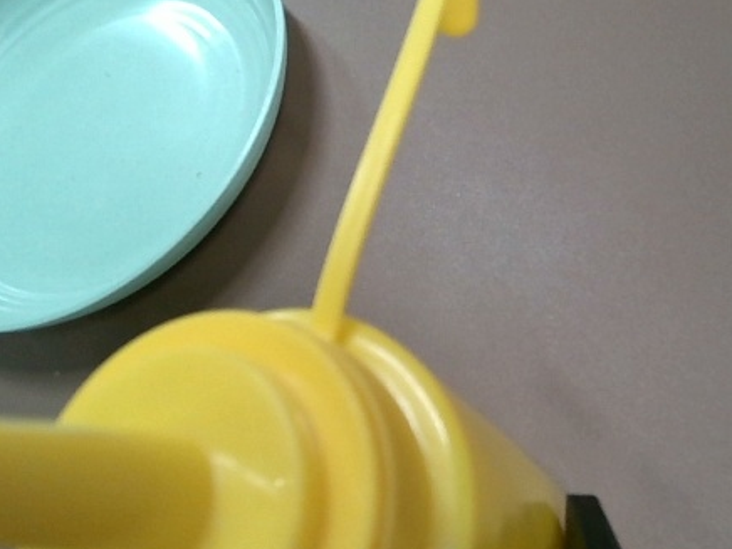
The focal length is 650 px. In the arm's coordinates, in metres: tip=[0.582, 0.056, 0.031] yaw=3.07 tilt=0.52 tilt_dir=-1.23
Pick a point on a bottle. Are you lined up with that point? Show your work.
Bottle: pixel (284, 514)
Spot straight below the gripper: (412, 517)
Error right in the image ~ 0.020 m (as if seen from straight overhead; perspective puts the point's pixel left of the landing spot)
Error up in the image ~ -0.001 m
Image right, in the arm's axes = (cos(yaw), sin(yaw)) = (cos(3.07), sin(3.07)) = (-0.997, 0.072)
Image up, in the arm's axes = (-sin(yaw), cos(yaw)) = (-0.072, -0.997)
Move = error right * image right + error up * image up = 0.020 * (-0.997, 0.072) + (-0.001) * (-0.072, -0.997) = (-0.020, 0.002) m
Goal = tip + move = (0.582, 0.056) + (-0.020, 0.002) = (0.562, 0.058) m
Length of the move = sqrt((-0.020)**2 + 0.002**2) = 0.02010 m
Lined up (within 0.02 m)? 0.02010 >= 0.02, so no
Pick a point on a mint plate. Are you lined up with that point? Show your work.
Mint plate: pixel (84, 128)
Spot straight below the gripper: (412, 517)
Error right in the image ~ -0.159 m
Error up in the image ~ 0.161 m
Image right, in the arm's axes = (cos(yaw), sin(yaw)) = (cos(3.07), sin(3.07)) = (-0.997, 0.072)
Image up, in the arm's axes = (-sin(yaw), cos(yaw)) = (-0.072, -0.997)
Move = error right * image right + error up * image up = -0.159 * (-0.997, 0.072) + 0.161 * (-0.072, -0.997) = (0.147, -0.172) m
Goal = tip + move = (0.582, 0.056) + (0.147, -0.172) = (0.729, -0.116) m
Length of the move = sqrt(0.147**2 + (-0.172)**2) = 0.226 m
Lined up (within 0.02 m)? 0.226 >= 0.02, so no
